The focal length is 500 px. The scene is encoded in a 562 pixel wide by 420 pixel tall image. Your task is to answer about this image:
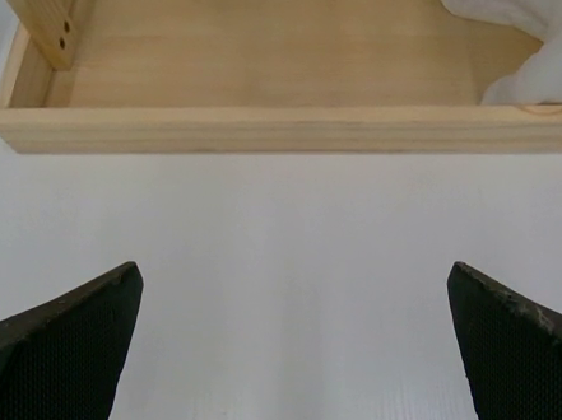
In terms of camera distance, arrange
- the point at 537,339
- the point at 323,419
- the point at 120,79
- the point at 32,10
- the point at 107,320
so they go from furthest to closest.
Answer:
the point at 120,79 → the point at 32,10 → the point at 323,419 → the point at 107,320 → the point at 537,339

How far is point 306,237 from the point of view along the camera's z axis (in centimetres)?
41.9

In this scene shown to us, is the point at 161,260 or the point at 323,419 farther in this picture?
the point at 161,260

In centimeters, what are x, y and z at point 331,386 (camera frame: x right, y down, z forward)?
(3.8, 13.0, 36.9)

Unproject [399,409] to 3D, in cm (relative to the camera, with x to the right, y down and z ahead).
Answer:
(8.6, 14.5, 36.0)

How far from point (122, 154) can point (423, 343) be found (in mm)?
307

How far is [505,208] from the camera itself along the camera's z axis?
1.375 feet

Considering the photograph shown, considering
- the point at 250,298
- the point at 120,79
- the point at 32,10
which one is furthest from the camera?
the point at 120,79

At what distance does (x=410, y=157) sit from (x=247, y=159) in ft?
0.482

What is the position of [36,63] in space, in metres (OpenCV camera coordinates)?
(-0.228, -0.137, 0.471)

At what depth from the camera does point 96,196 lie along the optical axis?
0.446m

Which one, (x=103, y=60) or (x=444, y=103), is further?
(x=103, y=60)

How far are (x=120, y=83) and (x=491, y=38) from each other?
0.372 metres

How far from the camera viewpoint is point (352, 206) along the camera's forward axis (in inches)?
16.85

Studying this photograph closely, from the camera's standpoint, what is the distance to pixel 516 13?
0.479 meters

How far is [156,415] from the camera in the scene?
369 millimetres

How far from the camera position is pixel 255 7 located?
0.524 m

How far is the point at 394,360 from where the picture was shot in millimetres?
374

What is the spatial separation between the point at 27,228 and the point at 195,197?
0.479 feet

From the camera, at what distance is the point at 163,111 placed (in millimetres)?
418

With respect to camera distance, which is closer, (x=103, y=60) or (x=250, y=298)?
(x=250, y=298)

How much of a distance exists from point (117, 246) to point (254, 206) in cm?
11.9

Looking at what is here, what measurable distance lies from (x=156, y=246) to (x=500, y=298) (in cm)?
34.7
